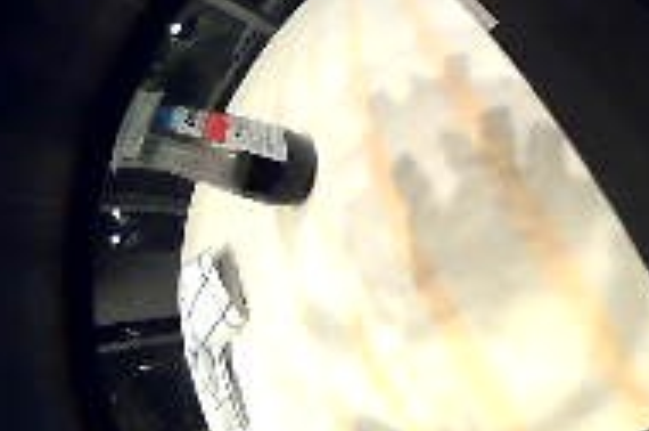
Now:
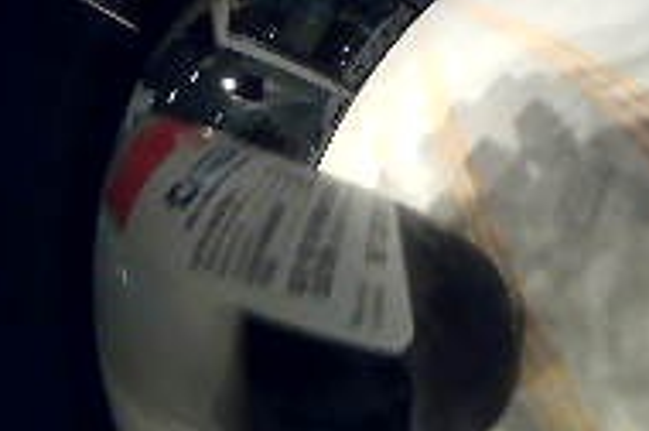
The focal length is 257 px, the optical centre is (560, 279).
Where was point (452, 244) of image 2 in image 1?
[296, 133]
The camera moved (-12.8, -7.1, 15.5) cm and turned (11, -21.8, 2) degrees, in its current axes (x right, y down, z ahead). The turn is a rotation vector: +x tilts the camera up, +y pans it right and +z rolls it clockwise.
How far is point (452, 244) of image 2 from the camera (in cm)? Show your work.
In image 1: (296, 133)
Lens distortion: too large to triangulate
Depth by eye: about 6.8 cm
